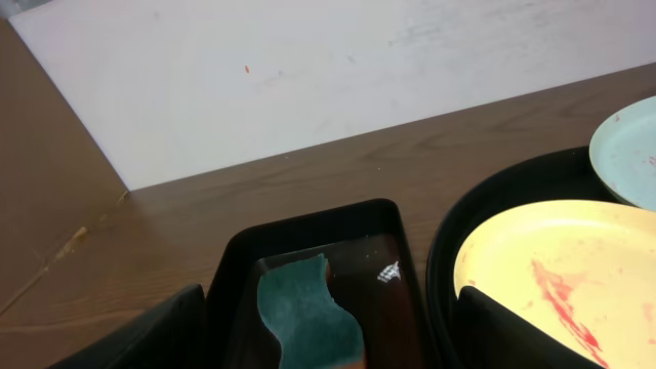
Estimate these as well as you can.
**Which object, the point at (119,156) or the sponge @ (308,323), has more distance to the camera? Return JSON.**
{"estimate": "point at (119,156)"}

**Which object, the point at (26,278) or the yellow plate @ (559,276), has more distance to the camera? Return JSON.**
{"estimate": "point at (26,278)"}

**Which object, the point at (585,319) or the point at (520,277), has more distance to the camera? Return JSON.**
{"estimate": "point at (520,277)"}

